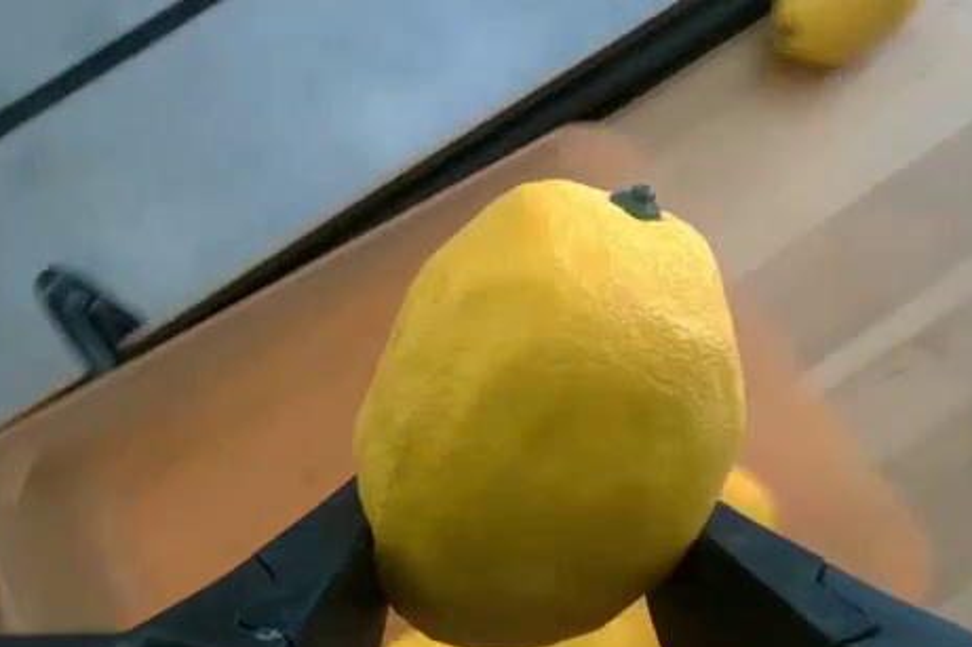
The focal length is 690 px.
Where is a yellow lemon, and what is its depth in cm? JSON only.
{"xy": [549, 424], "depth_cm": 7.5}
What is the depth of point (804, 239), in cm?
29.1
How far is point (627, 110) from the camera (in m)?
0.319
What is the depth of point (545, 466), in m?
0.077
